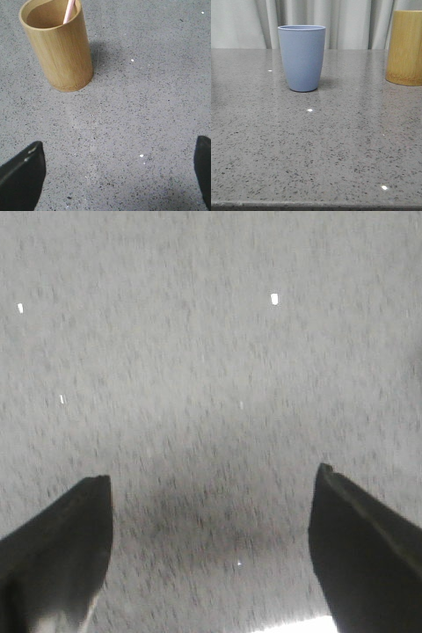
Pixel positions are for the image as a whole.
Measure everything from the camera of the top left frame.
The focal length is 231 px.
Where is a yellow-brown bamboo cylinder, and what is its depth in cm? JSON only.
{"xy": [58, 44], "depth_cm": 29.8}
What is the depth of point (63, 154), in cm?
32.1
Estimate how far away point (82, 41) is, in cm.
32.3
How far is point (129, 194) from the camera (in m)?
0.288
